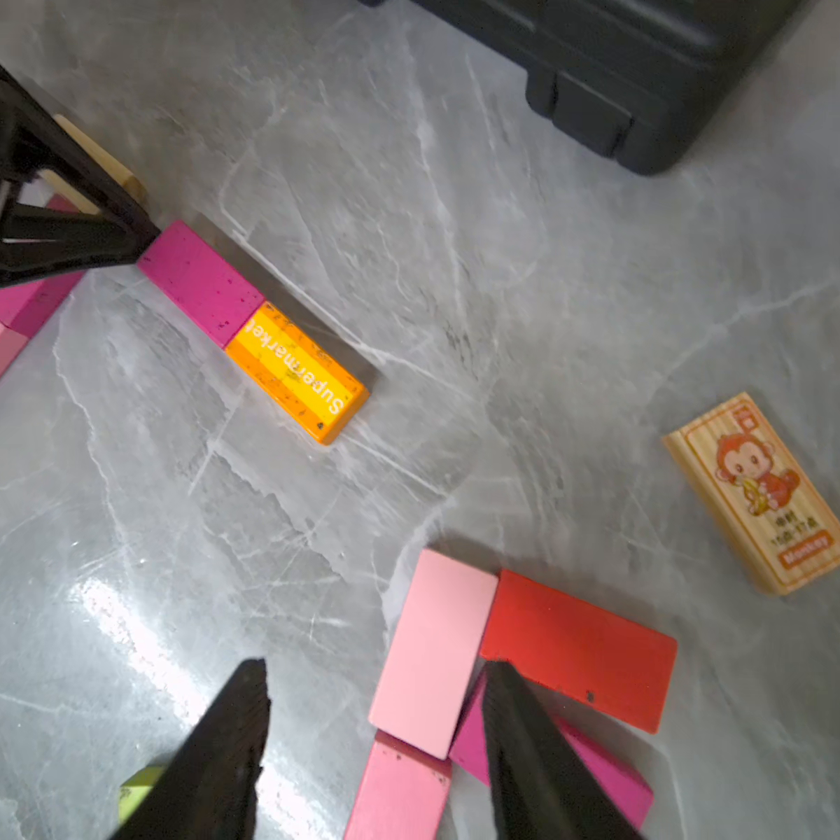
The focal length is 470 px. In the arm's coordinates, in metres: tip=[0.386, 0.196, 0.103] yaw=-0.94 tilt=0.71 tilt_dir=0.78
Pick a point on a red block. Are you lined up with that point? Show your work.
Red block: at (581, 646)
Where the gripper would land if lowered straight down: (406, 623)
Gap right in the picture ~ 0.061 m
Gap up in the picture ~ -0.005 m
Picture right, in the arm's axes = (cos(yaw), sin(yaw)) = (cos(-0.94), sin(-0.94)) = (0.590, -0.808)
Picture up, in the arm's axes = (-sin(yaw), cos(yaw)) = (0.808, 0.590)
Move = gap right * picture right + gap up * picture up = 0.061 * (0.590, -0.808) + (-0.005) * (0.808, 0.590) = (0.032, -0.052) m
Goal = tip + move = (0.386, 0.196) + (0.032, -0.052) = (0.418, 0.144) m
Length of the move = sqrt(0.032**2 + (-0.052)**2) = 0.061 m
Lined up (within 0.02 m)? 0.061 >= 0.02, so no
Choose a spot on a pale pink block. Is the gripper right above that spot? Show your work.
Pale pink block: at (428, 640)
Where the gripper would land if lowered straight down: (406, 623)
Gap right in the picture ~ 0.009 m
Gap up in the picture ~ -0.005 m
Picture right, in the arm's axes = (cos(yaw), sin(yaw)) = (cos(-0.94), sin(-0.94)) = (0.590, -0.808)
Picture up, in the arm's axes = (-sin(yaw), cos(yaw)) = (0.808, 0.590)
Move = gap right * picture right + gap up * picture up = 0.009 * (0.590, -0.808) + (-0.005) * (0.808, 0.590) = (0.001, -0.010) m
Goal = tip + move = (0.386, 0.196) + (0.001, -0.010) = (0.387, 0.186) m
Length of the move = sqrt(0.001**2 + (-0.010)**2) = 0.010 m
Lined up (within 0.02 m)? 0.010 < 0.02, so yes
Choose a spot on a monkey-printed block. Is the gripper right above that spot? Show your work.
Monkey-printed block: at (764, 493)
Where the gripper would land if lowered straight down: (406, 623)
Gap right in the picture ~ 0.125 m
Gap up in the picture ~ 0.044 m
Picture right, in the arm's axes = (cos(yaw), sin(yaw)) = (cos(-0.94), sin(-0.94)) = (0.590, -0.808)
Picture up, in the arm's axes = (-sin(yaw), cos(yaw)) = (0.808, 0.590)
Move = gap right * picture right + gap up * picture up = 0.125 * (0.590, -0.808) + 0.044 * (0.808, 0.590) = (0.109, -0.075) m
Goal = tip + move = (0.386, 0.196) + (0.109, -0.075) = (0.495, 0.121) m
Length of the move = sqrt(0.109**2 + (-0.075)**2) = 0.132 m
Lined up (within 0.02 m)? 0.132 >= 0.02, so no
